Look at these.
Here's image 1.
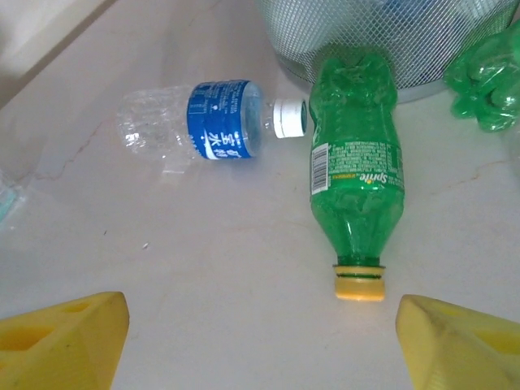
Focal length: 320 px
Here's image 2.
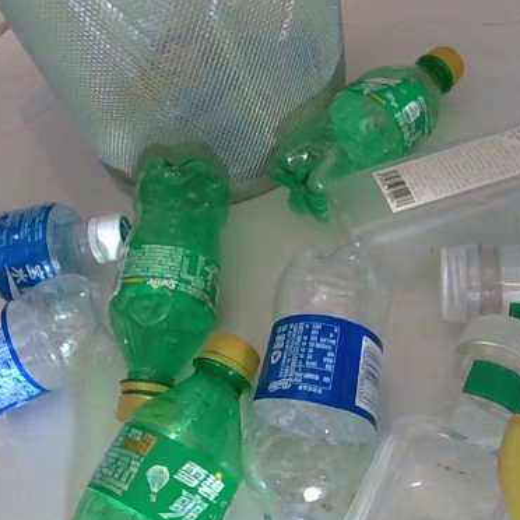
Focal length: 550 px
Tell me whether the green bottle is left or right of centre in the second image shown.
Left
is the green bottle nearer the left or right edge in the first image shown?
Right
